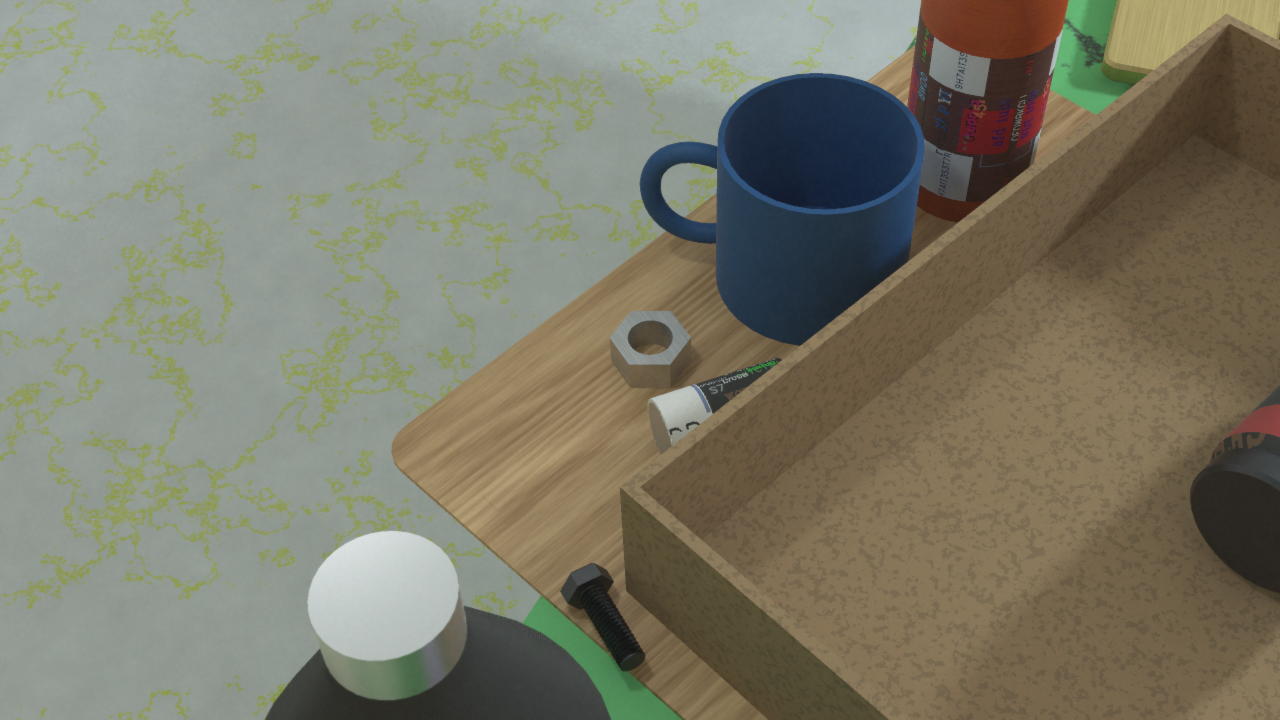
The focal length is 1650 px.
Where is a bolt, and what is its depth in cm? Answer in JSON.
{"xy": [603, 613], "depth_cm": 66.2}
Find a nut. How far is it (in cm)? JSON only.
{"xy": [646, 334], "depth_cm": 76.5}
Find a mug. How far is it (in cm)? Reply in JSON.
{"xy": [809, 167], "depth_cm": 80.0}
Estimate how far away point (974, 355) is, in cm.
75.7
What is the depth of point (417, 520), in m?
1.623
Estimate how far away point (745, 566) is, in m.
0.688
